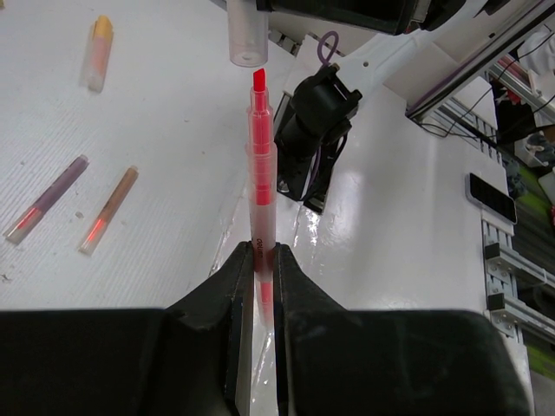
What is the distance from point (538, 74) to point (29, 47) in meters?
1.451

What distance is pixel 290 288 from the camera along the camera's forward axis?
92 mm

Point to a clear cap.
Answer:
[245, 35]

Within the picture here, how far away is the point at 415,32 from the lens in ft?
1.361

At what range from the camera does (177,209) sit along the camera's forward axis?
16.80 inches

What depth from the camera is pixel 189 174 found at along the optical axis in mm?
453

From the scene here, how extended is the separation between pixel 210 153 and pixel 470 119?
731 mm

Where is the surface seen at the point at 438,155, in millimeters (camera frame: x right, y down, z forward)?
(350, -127, 746)

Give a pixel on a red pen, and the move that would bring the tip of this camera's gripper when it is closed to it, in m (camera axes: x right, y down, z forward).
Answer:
(260, 165), offset (0.000, -0.031, -0.046)

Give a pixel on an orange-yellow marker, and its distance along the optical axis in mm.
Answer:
[98, 52], 455 mm

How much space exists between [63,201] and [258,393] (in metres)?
0.304

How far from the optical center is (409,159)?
27.13 inches

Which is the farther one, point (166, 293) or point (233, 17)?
point (166, 293)

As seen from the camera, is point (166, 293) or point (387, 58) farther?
point (387, 58)

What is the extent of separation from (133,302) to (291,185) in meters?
0.272

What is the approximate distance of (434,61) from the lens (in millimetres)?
674

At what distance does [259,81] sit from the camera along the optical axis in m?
0.090

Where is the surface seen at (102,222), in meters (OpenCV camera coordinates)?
(-0.200, 0.011, 0.380)

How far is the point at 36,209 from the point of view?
35.5 centimetres
